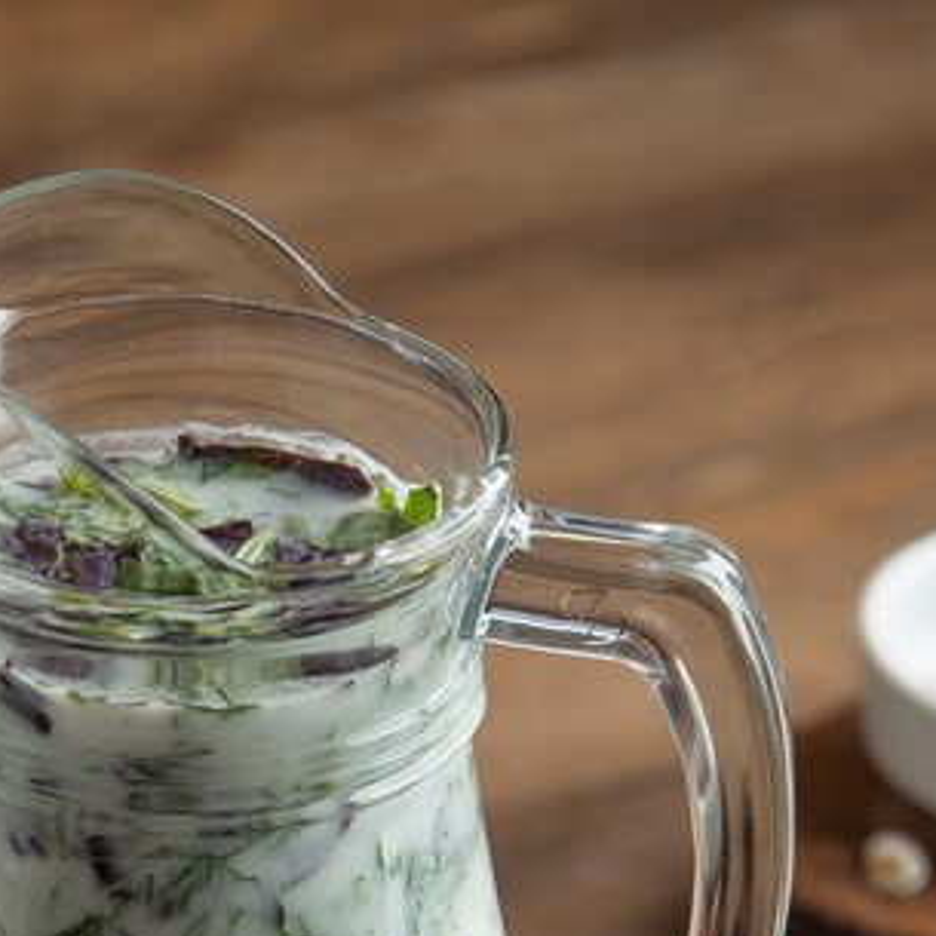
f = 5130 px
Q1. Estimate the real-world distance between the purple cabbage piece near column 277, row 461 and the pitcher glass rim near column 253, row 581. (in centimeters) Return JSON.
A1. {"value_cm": 6.1}

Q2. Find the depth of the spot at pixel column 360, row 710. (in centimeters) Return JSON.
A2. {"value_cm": 72.8}

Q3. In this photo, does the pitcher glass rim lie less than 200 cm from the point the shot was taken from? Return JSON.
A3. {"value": true}

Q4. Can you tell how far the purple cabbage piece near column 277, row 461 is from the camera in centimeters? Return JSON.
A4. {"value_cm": 76.6}

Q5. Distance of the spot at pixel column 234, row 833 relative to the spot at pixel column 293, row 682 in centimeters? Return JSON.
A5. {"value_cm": 2.4}

